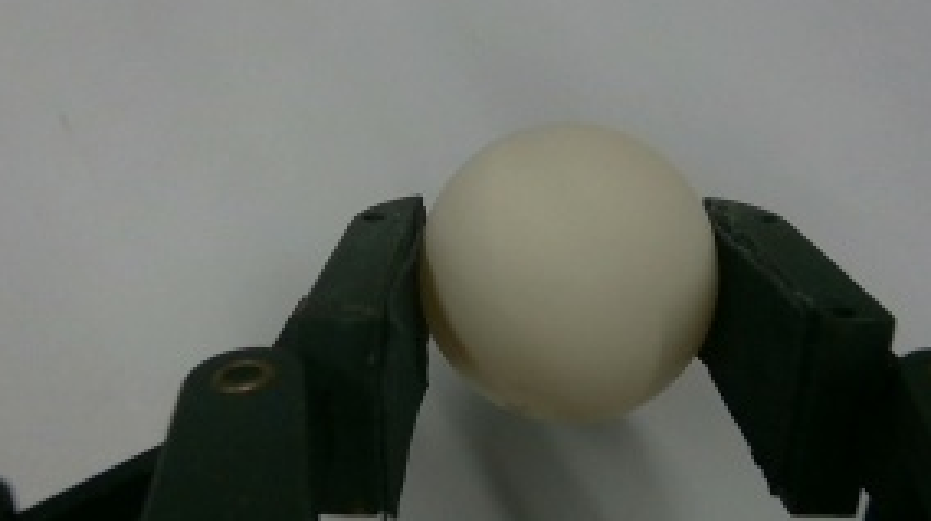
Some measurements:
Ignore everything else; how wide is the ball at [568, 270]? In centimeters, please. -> 3.5
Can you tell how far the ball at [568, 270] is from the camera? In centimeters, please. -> 7.9
